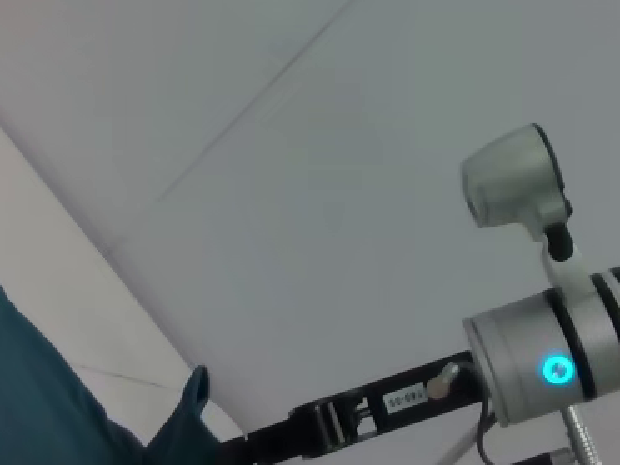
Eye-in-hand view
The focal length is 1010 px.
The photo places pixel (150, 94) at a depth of 104 centimeters.
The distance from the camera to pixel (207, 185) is 100 centimeters.
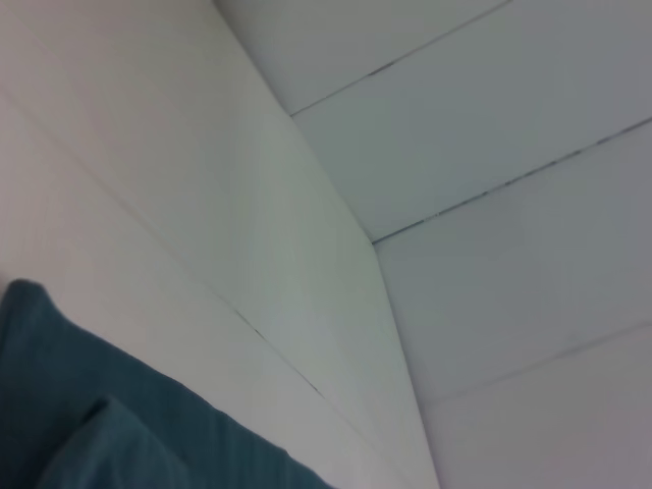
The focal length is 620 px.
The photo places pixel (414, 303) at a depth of 119 centimeters.
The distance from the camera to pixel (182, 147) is 56 centimeters.
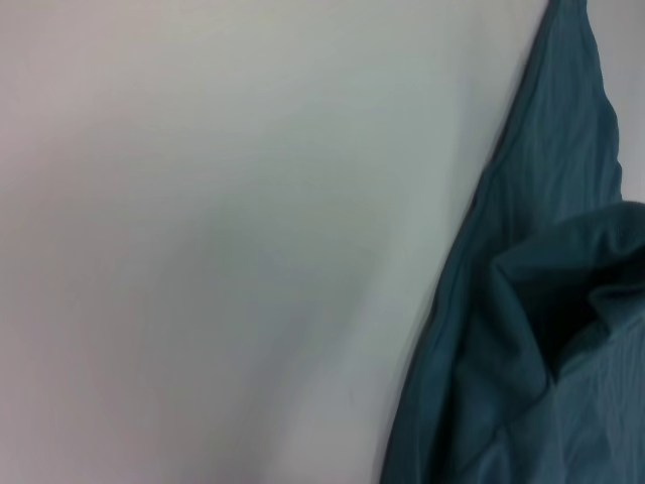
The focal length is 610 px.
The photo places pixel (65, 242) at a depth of 11 centimeters.
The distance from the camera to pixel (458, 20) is 26 centimeters.
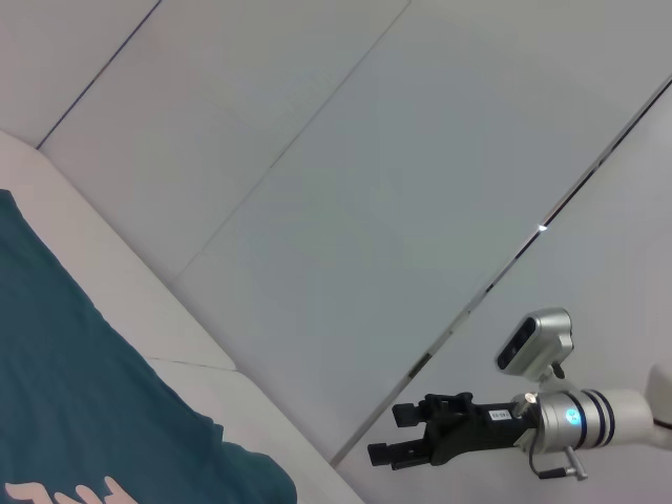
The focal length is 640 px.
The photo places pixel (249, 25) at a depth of 105 centimeters.
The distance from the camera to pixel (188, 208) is 103 centimeters.
